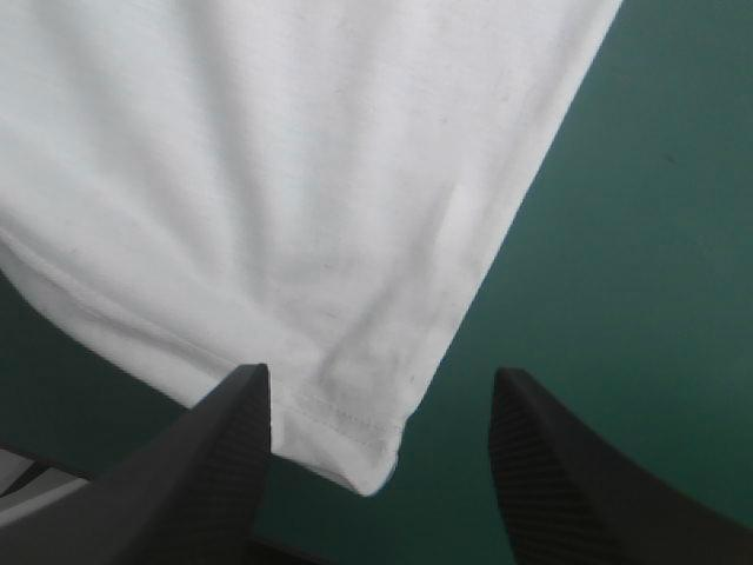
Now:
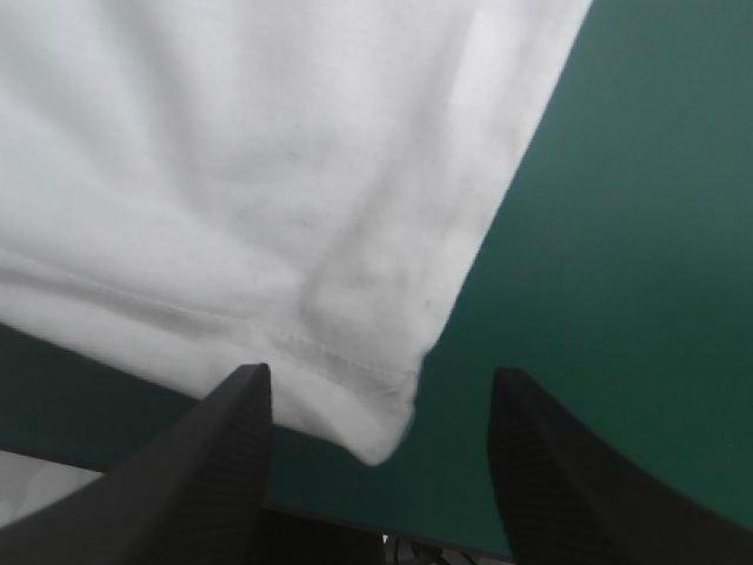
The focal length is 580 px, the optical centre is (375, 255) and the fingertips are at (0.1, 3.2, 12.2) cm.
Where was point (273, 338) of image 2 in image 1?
[298, 398]
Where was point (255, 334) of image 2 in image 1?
[286, 394]
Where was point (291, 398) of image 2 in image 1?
[308, 442]
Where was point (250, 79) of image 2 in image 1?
[306, 216]
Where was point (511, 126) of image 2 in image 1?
[476, 259]
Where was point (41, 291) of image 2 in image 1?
[148, 345]
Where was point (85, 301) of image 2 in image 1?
[175, 356]
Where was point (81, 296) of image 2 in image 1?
[174, 351]
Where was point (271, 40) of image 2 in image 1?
[323, 193]
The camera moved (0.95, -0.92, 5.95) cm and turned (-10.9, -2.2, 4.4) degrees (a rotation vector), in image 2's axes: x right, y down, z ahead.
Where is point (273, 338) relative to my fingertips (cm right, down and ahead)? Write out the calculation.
Match in image 1: (298, 398)
Lens distortion: small
Without the rotation = (298, 398) rotated by (10.9, 2.2, -4.4) degrees = (329, 289)
Shift in x = 329 - 273 = 56 px
Pixels from centre = 329 - 375 = -46 px
Depth = (focal length · move right - pixels from centre · move ahead) / shift = (580 · 0.95 - (-46) · 5.95) / 56 = (551 - (-273.7)) / 56 = 824.7 / 56 = 14.7 cm
Right of the camera = (x - centre x) · depth / focal length = (273 - 375) · 14.7 / 580 = -2.6 cm
Down from the camera = (y - centre y) · depth / focal length = (338 - 255) · 14.7 / 580 = 2.1 cm
Offset = (right, down, depth) - fingertips = (-2.6, 2.1, 14.7) - (0.1, 3.2, 12.2) = (-2.7, -1.1, 2.5) cm
Between the fingers? no
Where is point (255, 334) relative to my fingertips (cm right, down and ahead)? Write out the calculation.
Match in image 1: (286, 394)
Lens distortion: small
Without the rotation = (286, 394) rotated by (10.9, 2.2, -4.4) degrees = (317, 286)
Shift in x = 317 - 255 = 62 px
Pixels from centre = 317 - 375 = -58 px
Depth = (focal length · move right - pixels from centre · move ahead) / shift = (580 · 0.95 - (-58) · 5.95) / 62 = (551 - (-345.1)) / 62 = 896.1 / 62 = 14.5 cm
Right of the camera = (x - centre x) · depth / focal length = (255 - 375) · 14.5 / 580 = -3.0 cm
Down from the camera = (y - centre y) · depth / focal length = (334 - 255) · 14.5 / 580 = 2.0 cm
Offset = (right, down, depth) - fingertips = (-3.0, 2.0, 14.5) - (0.1, 3.2, 12.2) = (-3.1, -1.2, 2.3) cm
Between the fingers? no
